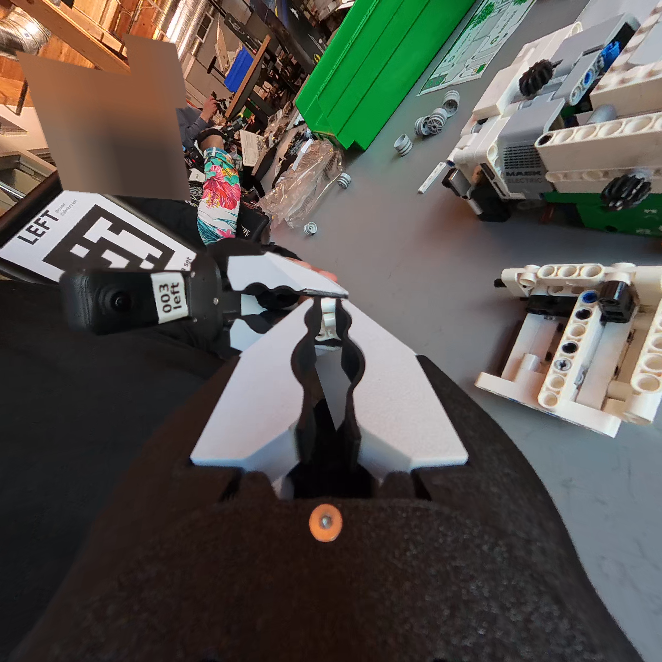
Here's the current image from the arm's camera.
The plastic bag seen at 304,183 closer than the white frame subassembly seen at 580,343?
No.

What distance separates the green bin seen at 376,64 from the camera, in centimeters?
Looks like 37 centimeters.

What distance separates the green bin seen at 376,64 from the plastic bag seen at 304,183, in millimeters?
Best guess: 186 millimeters.

